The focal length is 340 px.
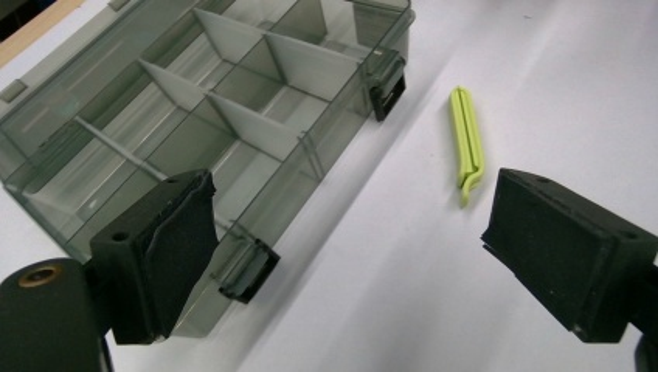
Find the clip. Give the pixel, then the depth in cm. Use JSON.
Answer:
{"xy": [466, 143], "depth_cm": 16.3}

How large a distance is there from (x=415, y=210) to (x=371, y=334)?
6.1 centimetres

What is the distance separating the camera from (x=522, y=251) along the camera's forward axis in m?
0.09

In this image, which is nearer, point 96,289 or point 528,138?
point 96,289

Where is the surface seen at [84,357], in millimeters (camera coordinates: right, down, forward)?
(-33, 23, 46)

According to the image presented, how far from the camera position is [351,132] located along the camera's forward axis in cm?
18.4

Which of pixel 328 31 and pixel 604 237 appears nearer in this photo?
pixel 604 237

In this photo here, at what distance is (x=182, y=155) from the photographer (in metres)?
0.18

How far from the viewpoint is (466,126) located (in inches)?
6.62

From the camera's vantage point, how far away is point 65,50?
298 millimetres

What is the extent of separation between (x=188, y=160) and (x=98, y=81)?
153 millimetres

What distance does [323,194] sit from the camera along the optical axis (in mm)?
179

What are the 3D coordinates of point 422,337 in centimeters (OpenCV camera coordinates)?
(3.9, 6.3, 13.9)

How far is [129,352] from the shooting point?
0.16m

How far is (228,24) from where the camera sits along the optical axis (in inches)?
7.92

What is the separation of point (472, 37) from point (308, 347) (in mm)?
202

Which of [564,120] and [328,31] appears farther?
[328,31]

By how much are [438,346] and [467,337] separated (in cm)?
1.3
